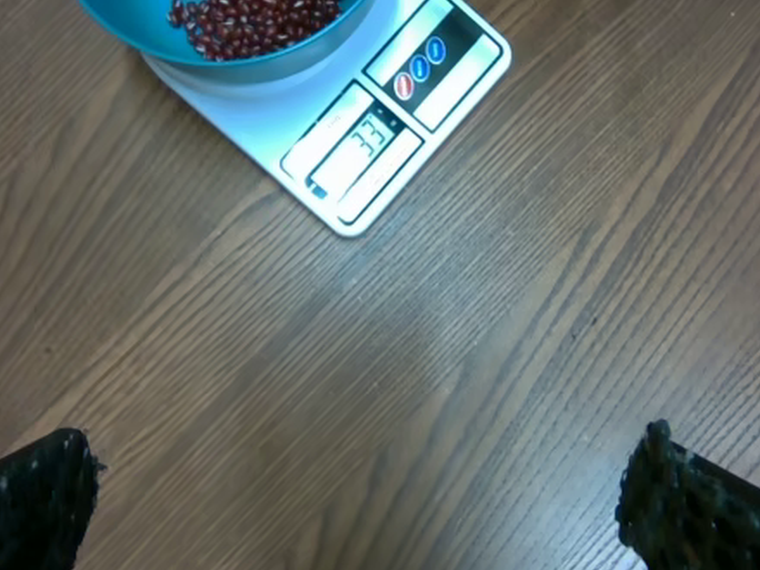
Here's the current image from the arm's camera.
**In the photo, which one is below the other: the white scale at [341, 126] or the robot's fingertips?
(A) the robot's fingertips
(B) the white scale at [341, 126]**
(A) the robot's fingertips

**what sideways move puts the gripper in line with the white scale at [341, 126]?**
left by 0.6 inches

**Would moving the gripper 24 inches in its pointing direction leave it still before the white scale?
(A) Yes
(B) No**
(B) No

